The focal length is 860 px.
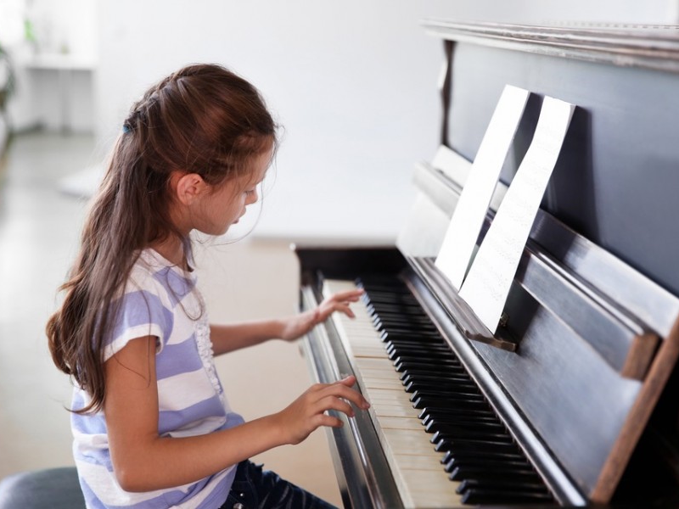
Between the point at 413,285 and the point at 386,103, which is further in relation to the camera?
the point at 386,103

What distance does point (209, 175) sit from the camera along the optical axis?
133 centimetres

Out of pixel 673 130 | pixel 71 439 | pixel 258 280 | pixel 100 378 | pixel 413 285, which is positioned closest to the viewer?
pixel 673 130

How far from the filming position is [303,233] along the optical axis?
17.1 feet

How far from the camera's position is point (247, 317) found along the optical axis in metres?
3.93

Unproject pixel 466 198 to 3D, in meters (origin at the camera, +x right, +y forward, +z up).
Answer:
(0.24, 1.61, 0.11)

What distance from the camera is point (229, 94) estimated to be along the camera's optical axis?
1341 mm

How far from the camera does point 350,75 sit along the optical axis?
16.1 feet

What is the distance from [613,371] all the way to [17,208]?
18.1ft

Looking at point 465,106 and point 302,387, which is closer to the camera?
point 465,106

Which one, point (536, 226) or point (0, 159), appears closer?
point (536, 226)

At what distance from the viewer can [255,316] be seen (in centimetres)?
394

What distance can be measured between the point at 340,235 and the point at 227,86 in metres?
3.82

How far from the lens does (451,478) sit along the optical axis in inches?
43.8

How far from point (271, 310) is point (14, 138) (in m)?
5.52

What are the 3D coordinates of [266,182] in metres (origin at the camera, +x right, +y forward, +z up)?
(-0.44, 5.24, 0.44)

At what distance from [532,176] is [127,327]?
0.65 m

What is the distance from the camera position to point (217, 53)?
507 centimetres

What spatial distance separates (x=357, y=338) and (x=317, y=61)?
3.47 meters

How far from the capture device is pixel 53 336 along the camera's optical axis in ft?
4.56

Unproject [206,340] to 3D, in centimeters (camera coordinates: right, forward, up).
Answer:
(-23, 146, -15)

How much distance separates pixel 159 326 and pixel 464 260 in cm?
56

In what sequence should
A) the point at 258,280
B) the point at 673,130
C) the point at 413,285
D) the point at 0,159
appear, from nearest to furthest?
the point at 673,130 < the point at 413,285 < the point at 258,280 < the point at 0,159
